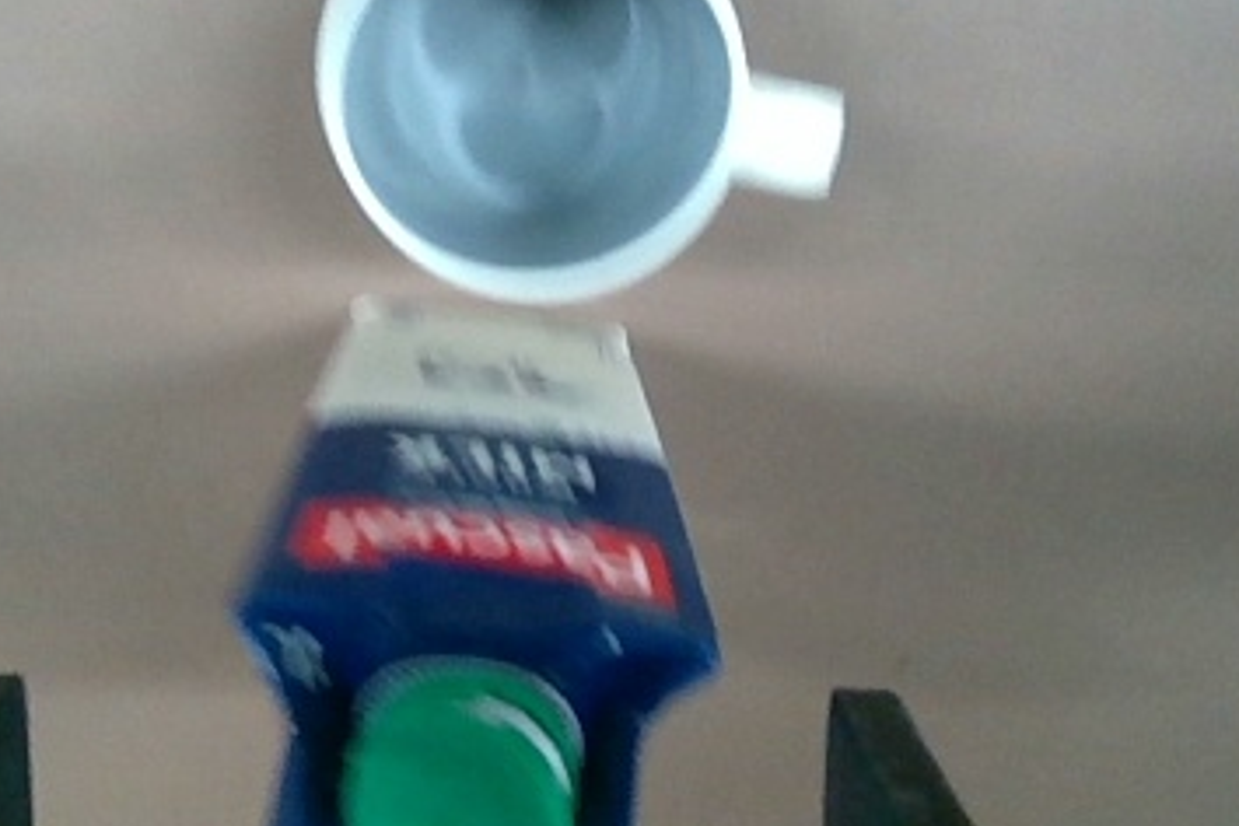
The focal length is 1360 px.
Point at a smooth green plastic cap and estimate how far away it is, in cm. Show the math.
Location: (460, 778)
Endpoints: (344, 813), (575, 813)
Apparent size = 575 - 344 = 231 px
Real size ≈ 3.1 cm
Depth = focal length × real size / apparent size = 1360 × 3.1 / 231 = 18.3 cm
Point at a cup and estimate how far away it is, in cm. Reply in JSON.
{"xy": [547, 110], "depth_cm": 36.0}
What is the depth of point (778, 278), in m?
0.366
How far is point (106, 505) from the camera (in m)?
0.377
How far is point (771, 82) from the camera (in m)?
0.357
